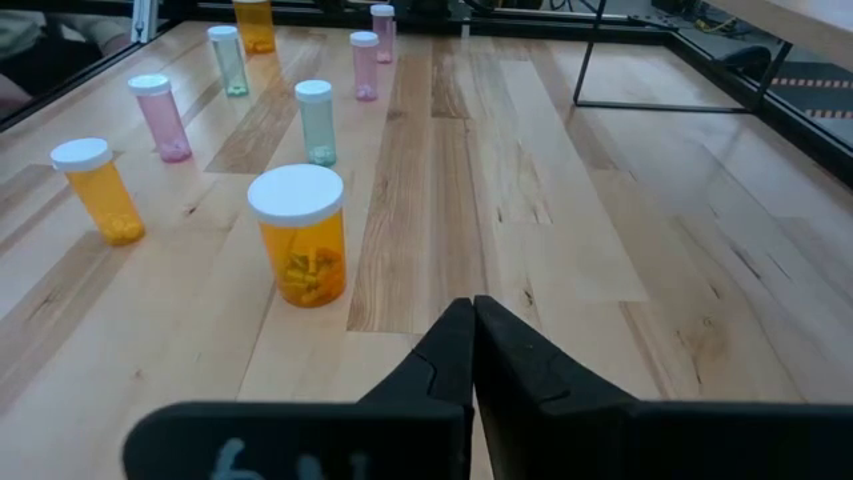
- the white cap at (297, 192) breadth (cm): 4.4
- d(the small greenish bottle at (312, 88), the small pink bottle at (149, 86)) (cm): 11.4
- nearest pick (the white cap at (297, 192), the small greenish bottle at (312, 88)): white cap
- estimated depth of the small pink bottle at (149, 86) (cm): 30.3
